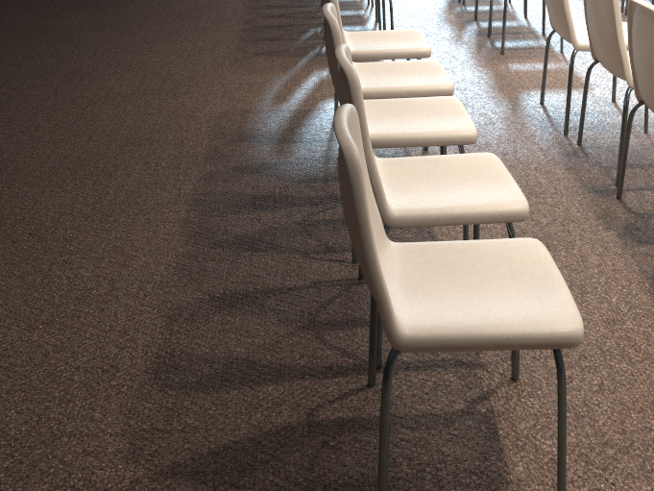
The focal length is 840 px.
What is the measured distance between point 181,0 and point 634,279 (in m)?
5.71

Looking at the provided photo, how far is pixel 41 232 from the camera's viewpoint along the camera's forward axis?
137 inches

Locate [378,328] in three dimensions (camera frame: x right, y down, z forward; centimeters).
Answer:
(15, 23, 253)

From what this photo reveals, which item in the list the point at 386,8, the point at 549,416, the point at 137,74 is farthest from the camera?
the point at 386,8

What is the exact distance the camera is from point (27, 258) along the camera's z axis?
10.7ft

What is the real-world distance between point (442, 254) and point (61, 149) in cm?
267

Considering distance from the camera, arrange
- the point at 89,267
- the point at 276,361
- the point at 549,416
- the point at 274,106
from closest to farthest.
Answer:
1. the point at 549,416
2. the point at 276,361
3. the point at 89,267
4. the point at 274,106

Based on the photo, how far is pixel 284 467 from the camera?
89.1 inches

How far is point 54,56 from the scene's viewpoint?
5904mm

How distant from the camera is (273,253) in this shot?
3.24m

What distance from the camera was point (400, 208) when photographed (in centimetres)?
244

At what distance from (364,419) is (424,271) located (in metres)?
0.48

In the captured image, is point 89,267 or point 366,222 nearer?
point 366,222

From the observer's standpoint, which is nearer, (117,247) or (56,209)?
(117,247)

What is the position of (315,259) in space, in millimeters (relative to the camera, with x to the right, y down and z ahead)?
(-41, 48, 3181)

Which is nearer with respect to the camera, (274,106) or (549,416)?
(549,416)

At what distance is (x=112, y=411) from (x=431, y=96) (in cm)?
177

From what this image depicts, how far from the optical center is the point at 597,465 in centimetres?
221

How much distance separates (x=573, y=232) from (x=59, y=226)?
6.73 ft

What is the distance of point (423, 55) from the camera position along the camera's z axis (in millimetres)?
4011

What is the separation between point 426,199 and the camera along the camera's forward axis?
8.27 ft

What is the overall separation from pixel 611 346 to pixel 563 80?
279 centimetres

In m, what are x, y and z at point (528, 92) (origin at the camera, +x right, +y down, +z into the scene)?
(1.19, -0.88, 4.84)
